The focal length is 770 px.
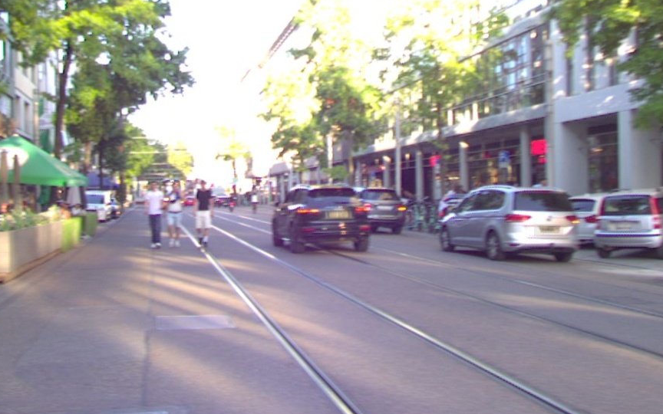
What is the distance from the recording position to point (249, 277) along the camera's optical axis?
47.4 ft

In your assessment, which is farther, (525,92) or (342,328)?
(525,92)

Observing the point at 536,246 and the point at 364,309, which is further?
the point at 536,246

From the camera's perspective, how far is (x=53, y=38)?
24566mm

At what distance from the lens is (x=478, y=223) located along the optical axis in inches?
700

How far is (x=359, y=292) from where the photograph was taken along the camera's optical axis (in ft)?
39.6

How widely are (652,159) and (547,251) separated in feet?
33.1

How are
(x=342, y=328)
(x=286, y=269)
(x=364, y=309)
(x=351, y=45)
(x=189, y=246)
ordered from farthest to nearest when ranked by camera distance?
(x=351, y=45) > (x=189, y=246) > (x=286, y=269) > (x=364, y=309) > (x=342, y=328)

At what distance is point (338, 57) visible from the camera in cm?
4375

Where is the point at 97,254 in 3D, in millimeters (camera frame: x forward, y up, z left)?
(21173, -1294, 6629)

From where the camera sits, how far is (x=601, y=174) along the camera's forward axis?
32659 mm

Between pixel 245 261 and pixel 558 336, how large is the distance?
1053cm

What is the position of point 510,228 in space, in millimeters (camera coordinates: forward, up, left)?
(16435, -433, -3709)

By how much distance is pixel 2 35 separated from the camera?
46.8 feet

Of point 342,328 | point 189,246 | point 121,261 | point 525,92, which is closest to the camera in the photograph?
point 342,328

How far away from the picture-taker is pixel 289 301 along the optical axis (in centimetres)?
1118

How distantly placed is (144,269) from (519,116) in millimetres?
19834

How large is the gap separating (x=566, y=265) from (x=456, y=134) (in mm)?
21377

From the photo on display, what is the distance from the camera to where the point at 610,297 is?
11.5 metres

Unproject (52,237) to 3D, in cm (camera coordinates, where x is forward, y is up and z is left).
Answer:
(1956, -77, 734)

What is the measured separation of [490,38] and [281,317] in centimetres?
2147

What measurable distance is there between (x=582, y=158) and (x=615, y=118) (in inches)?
84.9

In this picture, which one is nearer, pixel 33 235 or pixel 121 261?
pixel 33 235
